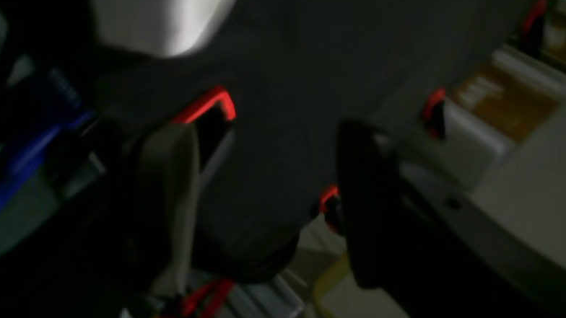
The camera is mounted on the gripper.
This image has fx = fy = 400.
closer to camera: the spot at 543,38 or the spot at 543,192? the spot at 543,38
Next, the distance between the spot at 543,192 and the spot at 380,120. 163.9 cm
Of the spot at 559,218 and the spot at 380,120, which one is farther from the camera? the spot at 559,218
